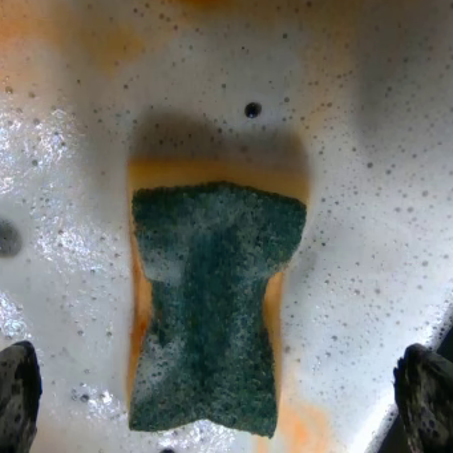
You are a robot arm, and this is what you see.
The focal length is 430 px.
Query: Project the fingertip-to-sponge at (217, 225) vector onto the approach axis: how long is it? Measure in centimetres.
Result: 4.0 cm forward.
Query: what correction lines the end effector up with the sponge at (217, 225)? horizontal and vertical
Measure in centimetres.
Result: Move the gripper 0.0 cm to the right and 1.4 cm up.
